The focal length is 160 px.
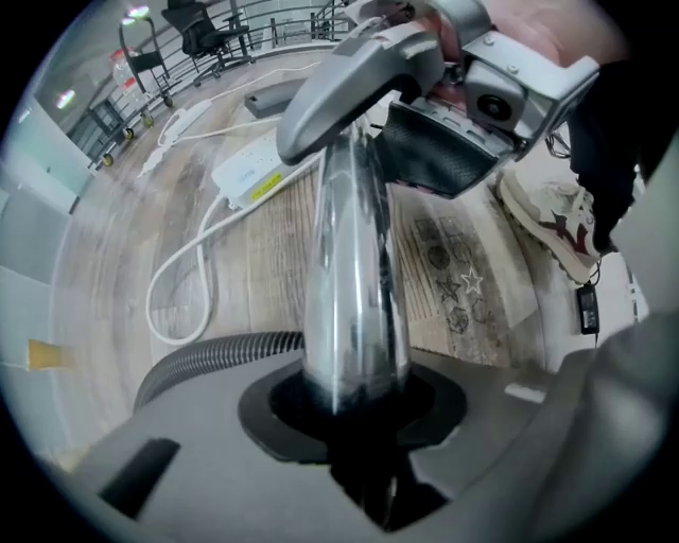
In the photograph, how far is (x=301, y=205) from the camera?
0.186m

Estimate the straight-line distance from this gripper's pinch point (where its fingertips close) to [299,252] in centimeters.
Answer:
10.6

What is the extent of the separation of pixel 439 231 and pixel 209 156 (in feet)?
1.404

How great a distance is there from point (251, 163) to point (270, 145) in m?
0.041

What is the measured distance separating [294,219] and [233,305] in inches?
4.70

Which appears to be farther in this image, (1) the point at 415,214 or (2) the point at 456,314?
(1) the point at 415,214

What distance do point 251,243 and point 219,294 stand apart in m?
0.070

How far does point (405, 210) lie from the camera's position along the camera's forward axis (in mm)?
181

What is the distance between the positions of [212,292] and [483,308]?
1.021 feet

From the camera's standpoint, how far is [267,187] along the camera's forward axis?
180 mm

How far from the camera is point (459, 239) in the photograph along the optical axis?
0.173 metres

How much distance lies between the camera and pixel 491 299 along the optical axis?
150 mm

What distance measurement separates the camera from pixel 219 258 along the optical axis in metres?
0.165

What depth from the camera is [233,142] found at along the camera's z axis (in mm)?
235

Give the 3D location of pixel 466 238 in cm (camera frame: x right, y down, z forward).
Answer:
(15.6, -3.8, 17.3)

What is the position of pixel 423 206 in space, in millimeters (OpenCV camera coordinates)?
(102, -78, 185)

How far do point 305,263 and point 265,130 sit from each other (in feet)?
0.989

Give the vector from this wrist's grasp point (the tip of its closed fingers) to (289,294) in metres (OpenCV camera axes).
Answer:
(-0.063, -0.026, 0.045)

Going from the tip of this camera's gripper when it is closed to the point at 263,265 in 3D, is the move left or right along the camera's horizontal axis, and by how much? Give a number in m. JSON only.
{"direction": "left", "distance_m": 0.095}

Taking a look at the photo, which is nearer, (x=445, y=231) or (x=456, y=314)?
(x=456, y=314)

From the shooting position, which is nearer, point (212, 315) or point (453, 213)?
point (212, 315)

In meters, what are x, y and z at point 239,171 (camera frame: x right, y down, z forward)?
(-0.137, -0.126, 0.170)

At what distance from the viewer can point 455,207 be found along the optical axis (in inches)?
7.37

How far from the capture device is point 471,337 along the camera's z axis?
0.448ft
